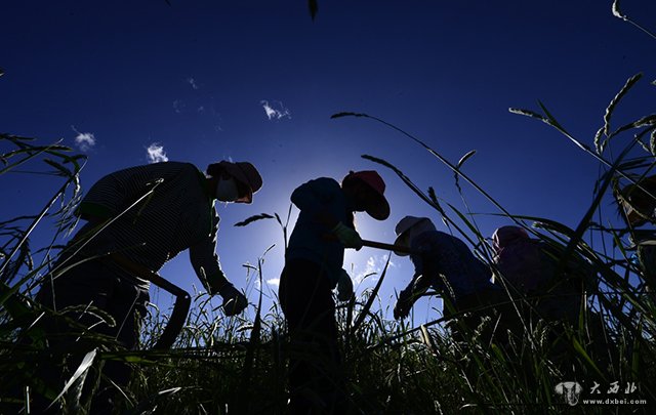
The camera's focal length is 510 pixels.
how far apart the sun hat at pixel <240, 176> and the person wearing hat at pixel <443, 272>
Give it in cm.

132.6 centimetres

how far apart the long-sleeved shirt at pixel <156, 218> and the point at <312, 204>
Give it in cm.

89.5 centimetres

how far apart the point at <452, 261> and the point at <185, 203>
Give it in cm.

155.5 centimetres

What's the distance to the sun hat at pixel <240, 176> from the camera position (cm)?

304.2 centimetres

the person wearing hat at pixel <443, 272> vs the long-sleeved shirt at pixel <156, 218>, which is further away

the person wearing hat

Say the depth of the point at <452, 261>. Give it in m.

3.013 metres

